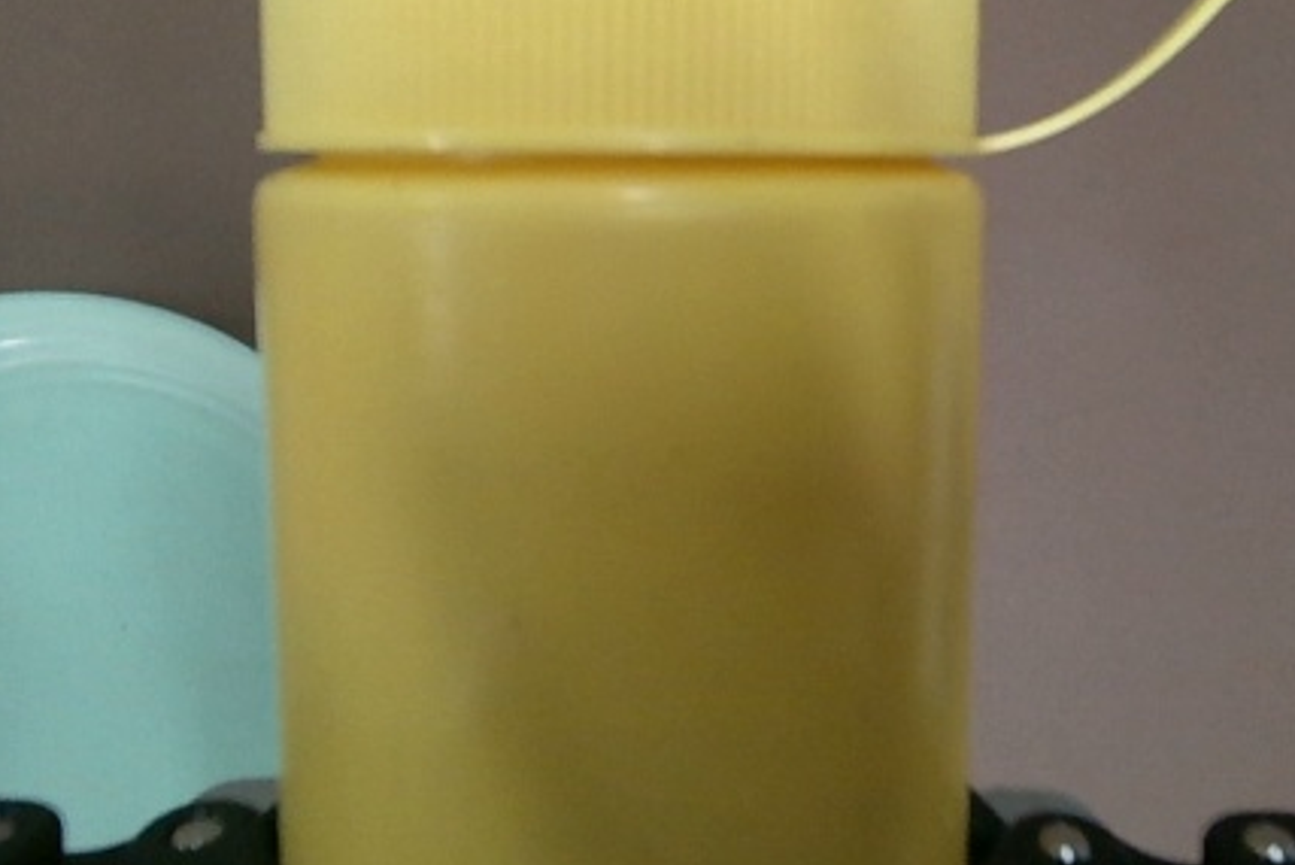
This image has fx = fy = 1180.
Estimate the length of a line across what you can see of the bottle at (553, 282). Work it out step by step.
True size: about 5.5 cm
Opposite edges: (259, 282), (978, 282)
Apparent size = 978 - 259 = 719 px
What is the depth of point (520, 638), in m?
0.081
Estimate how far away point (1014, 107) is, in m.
0.349
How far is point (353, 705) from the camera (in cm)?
8.6
